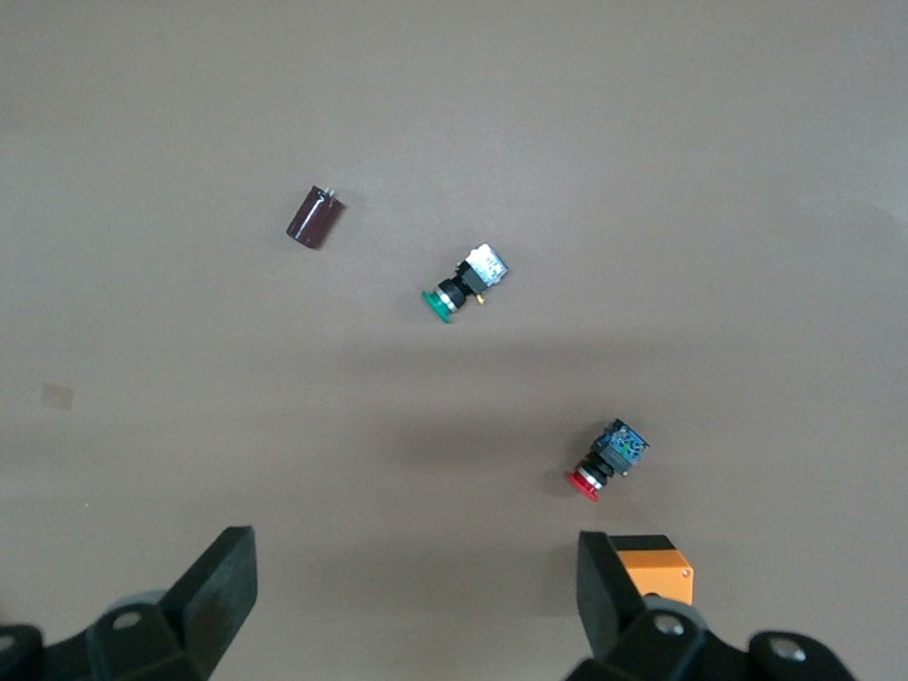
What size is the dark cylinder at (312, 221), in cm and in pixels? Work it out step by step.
True size ≈ 5.6 cm
Edge pixels: (300, 243), (331, 191)
Size in the image = √((331 - 300)² + (243 - 191)²) = 61 px
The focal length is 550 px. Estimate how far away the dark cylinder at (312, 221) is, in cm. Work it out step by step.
Distance from the camera = focal length · true size / size in the image = 550 · 5.6 / 61 = 50.5 cm
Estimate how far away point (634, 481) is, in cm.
56.0
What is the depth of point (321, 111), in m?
0.508
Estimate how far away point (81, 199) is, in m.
0.519
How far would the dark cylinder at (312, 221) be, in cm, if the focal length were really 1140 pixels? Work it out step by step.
Distance from the camera = focal length · true size / size in the image = 1140 · 5.6 / 61 = 104.7 cm
